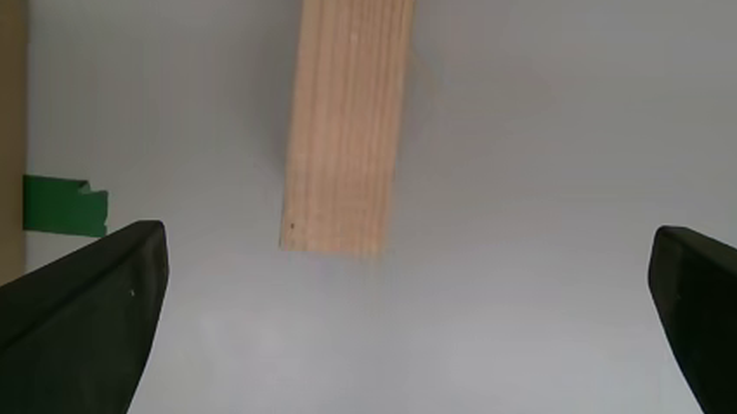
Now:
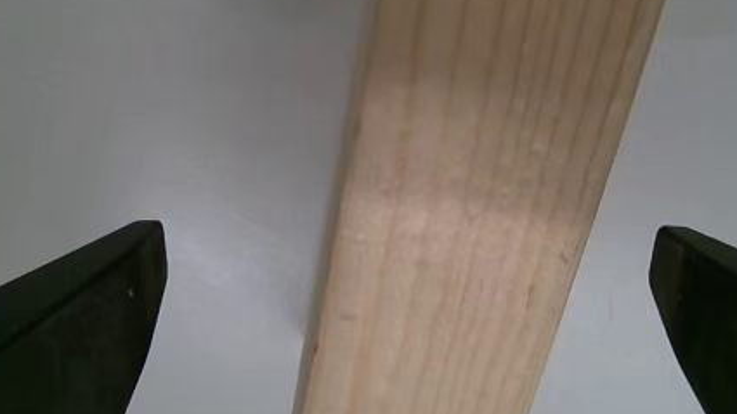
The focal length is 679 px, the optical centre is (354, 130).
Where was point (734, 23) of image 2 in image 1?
out of view
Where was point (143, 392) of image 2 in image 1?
[199, 240]
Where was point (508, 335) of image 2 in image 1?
[378, 100]
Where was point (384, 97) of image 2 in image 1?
out of view
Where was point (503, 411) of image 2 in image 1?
[382, 142]
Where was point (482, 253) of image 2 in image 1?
[361, 58]
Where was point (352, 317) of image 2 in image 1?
[306, 95]
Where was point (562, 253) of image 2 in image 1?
[396, 56]
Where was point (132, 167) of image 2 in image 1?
[193, 88]
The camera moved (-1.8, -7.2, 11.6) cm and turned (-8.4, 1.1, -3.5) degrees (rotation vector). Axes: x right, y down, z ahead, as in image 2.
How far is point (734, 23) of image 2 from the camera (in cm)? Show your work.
Match in image 1: out of view, so can't triangulate
Estimated depth ≈ 14.4 cm
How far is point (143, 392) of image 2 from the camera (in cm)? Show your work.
Match in image 1: (199, 240)
Lens distortion: small
Corrected for the turn = (199, 240) rotated by (8.4, -1.1, 3.5) degrees = (184, 130)
Disparity in y = 130 - 392 = -262 px
Pixels from centre = 130 - 130 = 0 px
Depth = (focal length · move down - pixels from centre · move ahead) / disparity = (679 · (-7.2) - 0 · 11.6) / (-262) = (-4888.8 - 0) / (-262) = -4888.8 / (-262) = 18.7 cm
